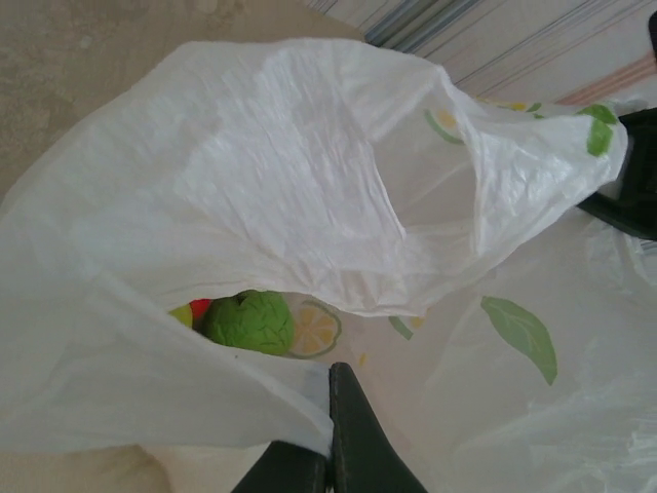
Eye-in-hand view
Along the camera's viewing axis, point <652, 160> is 192 mm out.
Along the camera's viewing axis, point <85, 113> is 317 mm out.
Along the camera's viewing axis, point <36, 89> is 296 mm out.
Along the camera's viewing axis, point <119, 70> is 349 mm out.
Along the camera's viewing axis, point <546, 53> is 579 mm out.
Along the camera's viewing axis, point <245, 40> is 480 mm out.
